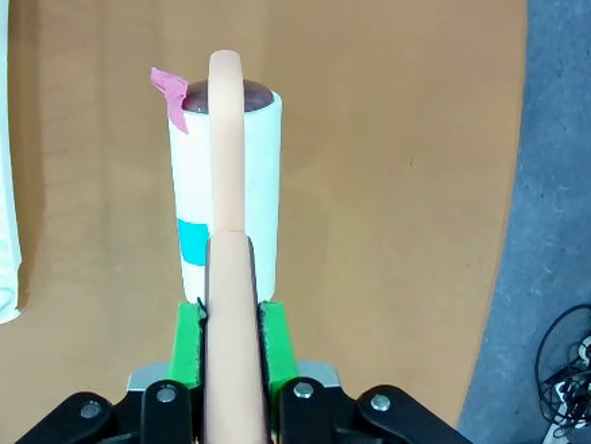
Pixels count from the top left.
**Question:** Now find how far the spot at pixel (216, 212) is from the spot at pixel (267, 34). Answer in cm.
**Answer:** 20.1 cm.

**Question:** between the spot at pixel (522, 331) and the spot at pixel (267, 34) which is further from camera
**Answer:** The spot at pixel (522, 331).

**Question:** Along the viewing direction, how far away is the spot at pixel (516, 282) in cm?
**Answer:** 126.5 cm.

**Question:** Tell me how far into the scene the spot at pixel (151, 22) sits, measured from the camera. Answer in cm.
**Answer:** 31.5 cm.

